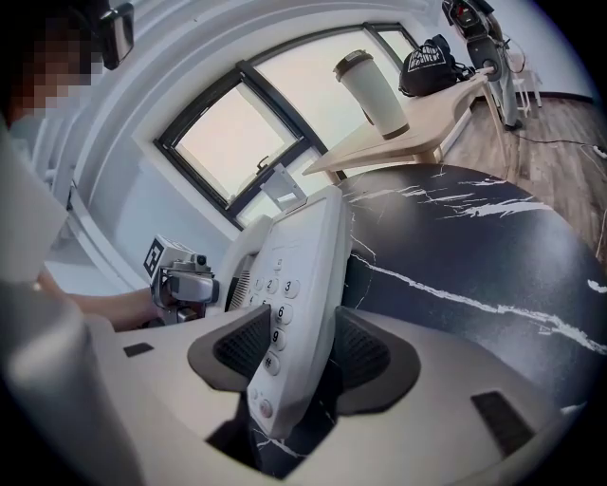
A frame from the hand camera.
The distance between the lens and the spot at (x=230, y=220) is one hundred six centimetres.
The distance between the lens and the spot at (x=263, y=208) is one hundred fifteen centimetres.
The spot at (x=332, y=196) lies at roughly twelve centimetres from the camera.
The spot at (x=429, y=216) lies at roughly eleven centimetres from the camera.
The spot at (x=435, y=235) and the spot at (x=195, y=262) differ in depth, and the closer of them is the spot at (x=435, y=235).
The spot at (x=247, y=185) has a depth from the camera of one hundred five centimetres.
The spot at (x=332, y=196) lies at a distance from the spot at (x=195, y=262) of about twenty-three centimetres.
